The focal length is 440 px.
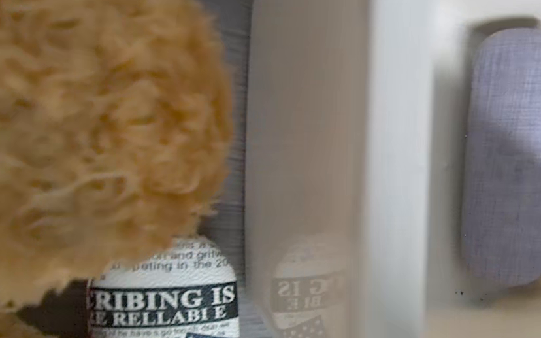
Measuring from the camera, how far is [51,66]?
3.34 inches

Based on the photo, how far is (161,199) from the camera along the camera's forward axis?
98mm

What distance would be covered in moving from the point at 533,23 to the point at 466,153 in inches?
3.82

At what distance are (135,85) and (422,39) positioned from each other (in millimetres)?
52

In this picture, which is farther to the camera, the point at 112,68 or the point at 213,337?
the point at 213,337

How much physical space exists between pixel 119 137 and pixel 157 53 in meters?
0.016

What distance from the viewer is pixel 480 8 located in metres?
0.270

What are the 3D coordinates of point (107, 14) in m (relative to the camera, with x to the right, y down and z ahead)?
(-0.026, -0.024, 0.088)

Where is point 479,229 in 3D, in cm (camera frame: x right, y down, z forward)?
(13.5, 3.6, 26.0)

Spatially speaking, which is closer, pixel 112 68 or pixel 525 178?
pixel 112 68

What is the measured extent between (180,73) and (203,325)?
13.7 centimetres

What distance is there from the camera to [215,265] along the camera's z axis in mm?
208

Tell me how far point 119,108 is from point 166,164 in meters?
0.012

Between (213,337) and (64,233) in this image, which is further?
(213,337)

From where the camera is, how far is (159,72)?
8.9 centimetres

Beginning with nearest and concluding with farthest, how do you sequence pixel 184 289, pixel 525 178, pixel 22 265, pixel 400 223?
1. pixel 400 223
2. pixel 22 265
3. pixel 184 289
4. pixel 525 178

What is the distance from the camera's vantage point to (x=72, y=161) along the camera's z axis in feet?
0.287

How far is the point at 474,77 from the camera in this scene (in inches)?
10.83

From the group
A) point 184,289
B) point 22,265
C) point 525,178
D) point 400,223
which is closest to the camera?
point 400,223

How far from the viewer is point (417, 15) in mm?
84

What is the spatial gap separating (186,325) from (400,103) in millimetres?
152

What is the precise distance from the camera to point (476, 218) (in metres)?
0.262

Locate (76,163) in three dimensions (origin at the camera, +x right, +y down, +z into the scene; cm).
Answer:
(-3.1, 0.0, 8.8)
